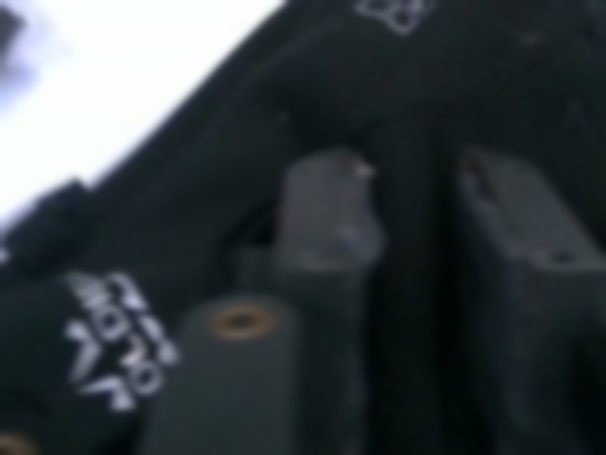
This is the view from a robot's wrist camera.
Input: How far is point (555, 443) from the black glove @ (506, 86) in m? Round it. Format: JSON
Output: {"value_m": 0.06}
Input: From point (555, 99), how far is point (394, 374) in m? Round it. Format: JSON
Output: {"value_m": 0.05}
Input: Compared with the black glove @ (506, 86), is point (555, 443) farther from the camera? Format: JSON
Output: {"value": false}
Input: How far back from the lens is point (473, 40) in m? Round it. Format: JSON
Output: {"value_m": 0.11}
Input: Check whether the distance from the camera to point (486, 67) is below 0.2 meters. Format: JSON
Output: {"value": true}
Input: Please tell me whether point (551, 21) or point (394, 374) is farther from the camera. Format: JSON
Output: {"value": "point (551, 21)"}
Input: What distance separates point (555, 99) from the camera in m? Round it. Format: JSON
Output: {"value_m": 0.11}
